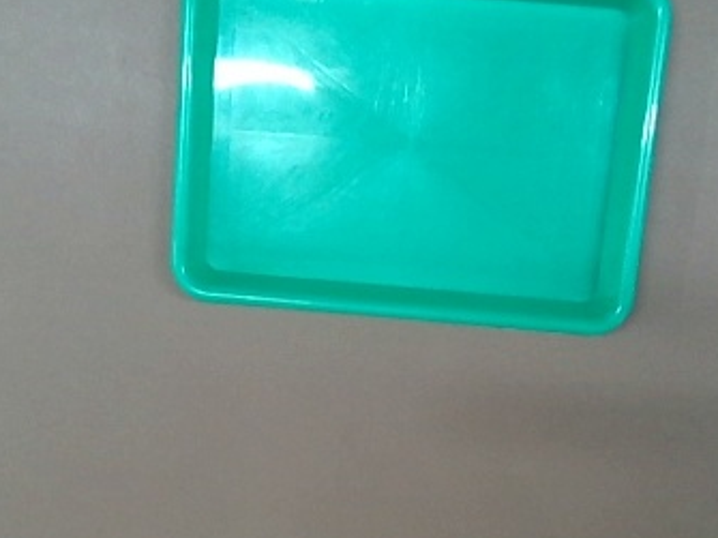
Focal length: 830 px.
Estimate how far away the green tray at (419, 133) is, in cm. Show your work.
True span ≈ 33.6 cm
Opposite edges: (181, 120), (651, 155)
Span in the image = √((651 - 181)² + (155 - 120)²) = 471 px
Depth = focal length × true span / span in the image = 830 × 33.6 / 471 = 59.2 cm
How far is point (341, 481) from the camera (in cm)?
65.9
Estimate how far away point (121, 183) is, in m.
0.62
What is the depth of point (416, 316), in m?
0.61
